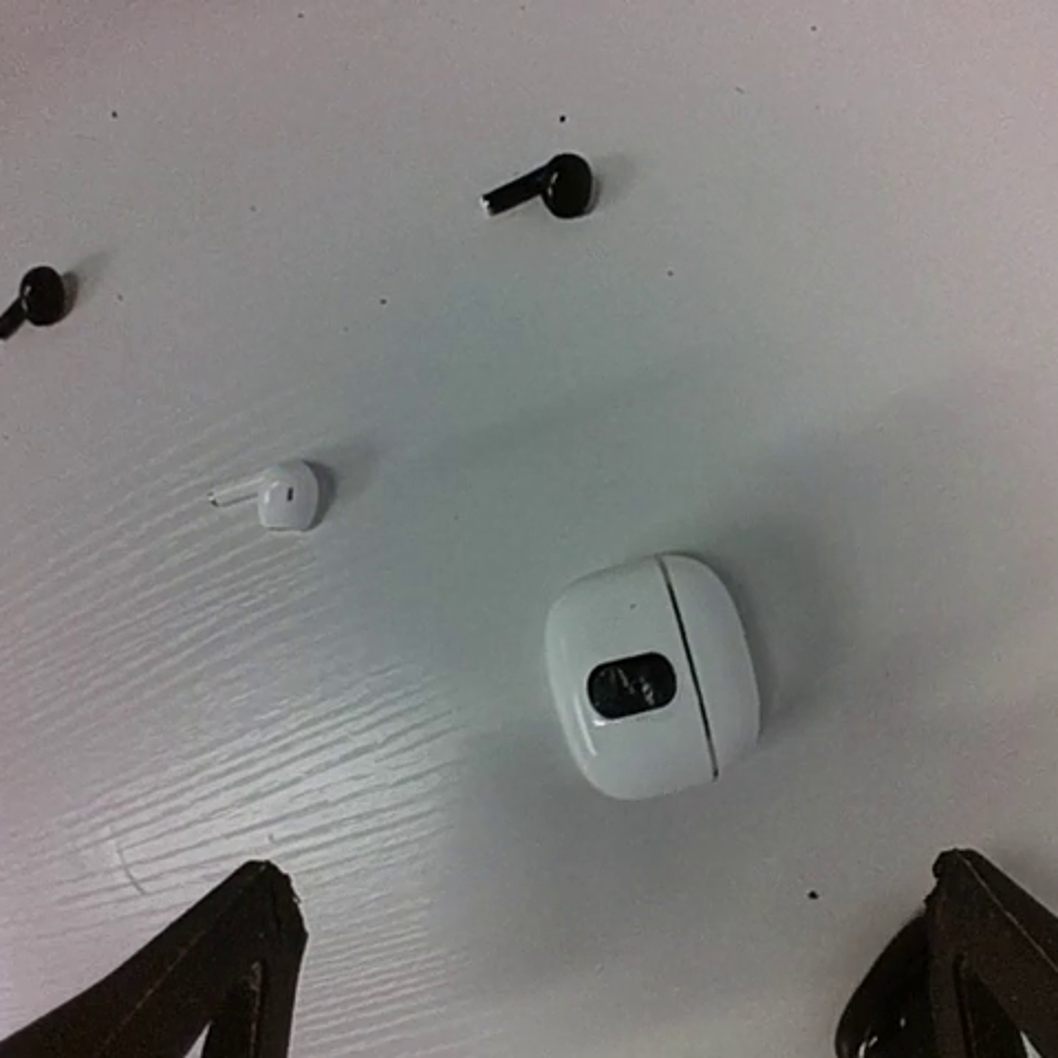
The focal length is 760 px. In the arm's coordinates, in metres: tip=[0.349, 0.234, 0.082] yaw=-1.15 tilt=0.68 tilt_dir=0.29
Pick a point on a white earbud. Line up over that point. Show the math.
White earbud: at (285, 490)
Spot straight below the gripper: (576, 819)
Offset right in the picture ≈ -0.073 m
Offset up in the picture ≈ 0.080 m
Picture right, in the arm's axes = (cos(yaw), sin(yaw)) = (cos(-1.15), sin(-1.15)) = (0.408, -0.913)
Picture up, in the arm's axes = (-sin(yaw), cos(yaw)) = (0.913, 0.408)
Move = offset right × picture right + offset up × picture up = -0.073 × (0.408, -0.913) + 0.080 × (0.913, 0.408) = (0.043, 0.099) m
Target = tip + move = (0.349, 0.234) + (0.043, 0.099) = (0.392, 0.333) m
Length of the move = √(0.043² + 0.099²) = 0.108 m
Already lined up (within 0.02 m)? 0.108 ≥ 0.02, so no
